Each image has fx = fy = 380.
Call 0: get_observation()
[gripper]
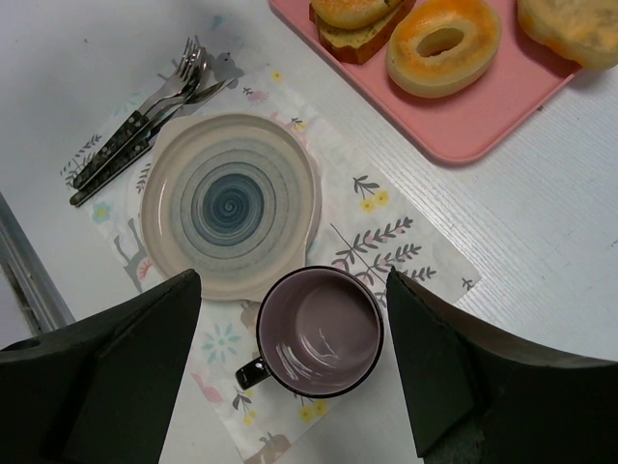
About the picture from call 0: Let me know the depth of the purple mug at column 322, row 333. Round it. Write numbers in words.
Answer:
Thirty-four centimetres
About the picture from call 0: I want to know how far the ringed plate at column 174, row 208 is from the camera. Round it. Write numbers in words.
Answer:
Thirty-nine centimetres
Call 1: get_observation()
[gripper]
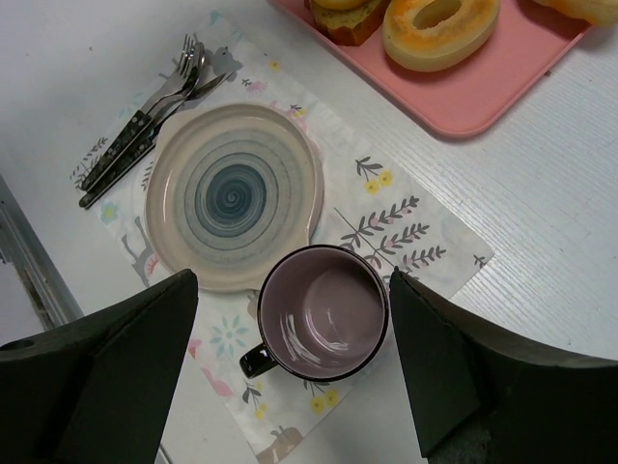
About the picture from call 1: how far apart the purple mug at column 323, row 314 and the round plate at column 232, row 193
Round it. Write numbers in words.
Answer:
Fifteen centimetres
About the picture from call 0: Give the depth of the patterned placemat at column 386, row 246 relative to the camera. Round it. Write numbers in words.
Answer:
Thirty-four centimetres
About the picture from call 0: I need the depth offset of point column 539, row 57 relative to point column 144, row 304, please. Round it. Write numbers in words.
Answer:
Twenty-three centimetres
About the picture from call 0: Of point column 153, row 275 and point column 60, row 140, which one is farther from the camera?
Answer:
Point column 60, row 140
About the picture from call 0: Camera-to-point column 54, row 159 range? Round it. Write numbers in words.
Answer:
Forty-six centimetres
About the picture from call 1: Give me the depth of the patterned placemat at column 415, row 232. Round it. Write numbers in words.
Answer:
Thirty-two centimetres
